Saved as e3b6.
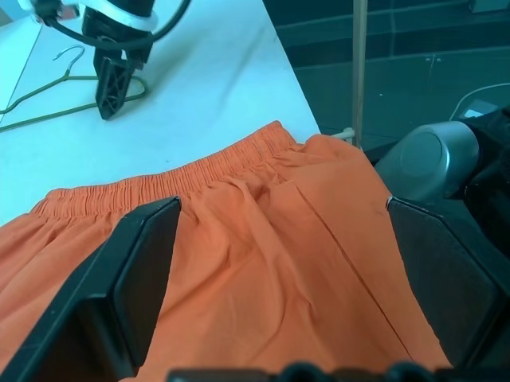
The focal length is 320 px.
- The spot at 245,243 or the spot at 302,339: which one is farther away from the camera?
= spot at 245,243
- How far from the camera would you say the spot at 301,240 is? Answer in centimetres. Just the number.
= 20.3
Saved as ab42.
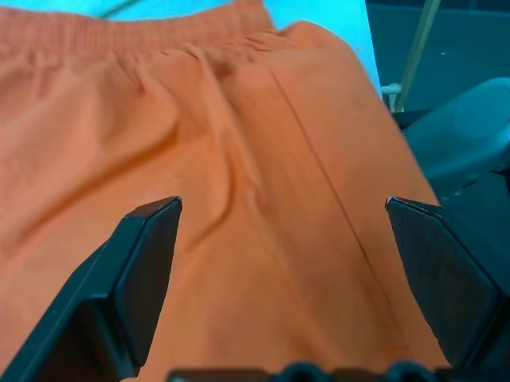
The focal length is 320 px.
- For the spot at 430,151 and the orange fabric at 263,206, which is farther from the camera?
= spot at 430,151
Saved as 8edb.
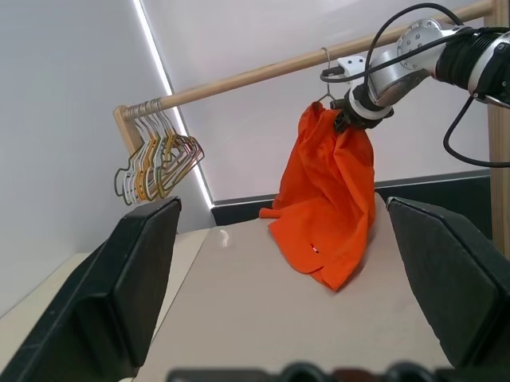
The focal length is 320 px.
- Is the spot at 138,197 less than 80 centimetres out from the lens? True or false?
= true
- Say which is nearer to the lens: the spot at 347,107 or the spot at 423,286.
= spot at 423,286
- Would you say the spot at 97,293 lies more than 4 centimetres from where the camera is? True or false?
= true
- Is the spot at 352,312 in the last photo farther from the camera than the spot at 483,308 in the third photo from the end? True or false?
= true
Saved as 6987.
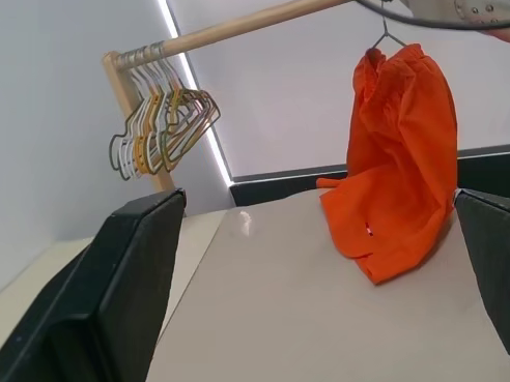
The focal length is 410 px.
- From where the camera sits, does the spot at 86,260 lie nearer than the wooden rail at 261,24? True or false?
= true
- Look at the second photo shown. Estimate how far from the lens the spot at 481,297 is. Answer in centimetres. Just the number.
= 6.2
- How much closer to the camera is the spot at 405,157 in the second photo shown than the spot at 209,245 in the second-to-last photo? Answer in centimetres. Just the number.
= 50.0
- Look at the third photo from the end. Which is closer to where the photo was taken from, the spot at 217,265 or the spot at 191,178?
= spot at 217,265
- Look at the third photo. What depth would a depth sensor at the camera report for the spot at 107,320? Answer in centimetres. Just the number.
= 6.3
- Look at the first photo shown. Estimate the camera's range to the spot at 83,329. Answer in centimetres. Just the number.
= 6.0
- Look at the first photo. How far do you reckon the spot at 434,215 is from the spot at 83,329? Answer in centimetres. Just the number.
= 8.4
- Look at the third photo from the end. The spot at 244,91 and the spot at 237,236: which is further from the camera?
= spot at 244,91
